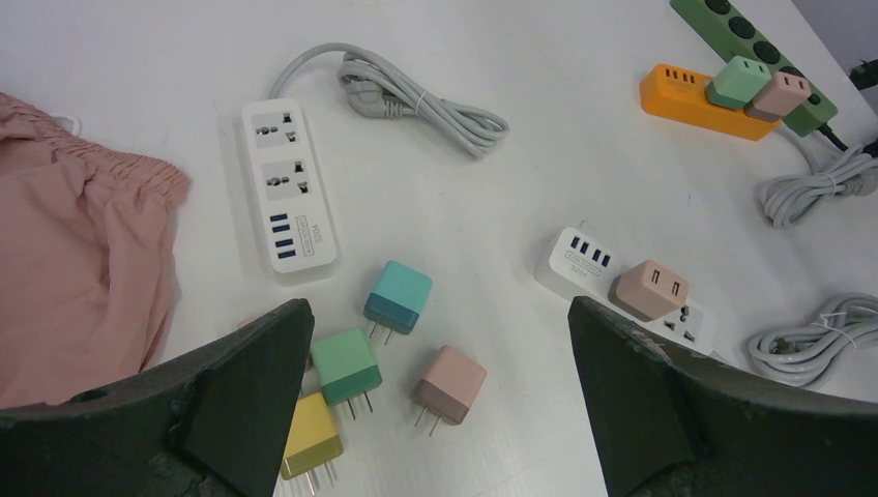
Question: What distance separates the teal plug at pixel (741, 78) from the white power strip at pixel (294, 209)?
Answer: Roughly 463 mm

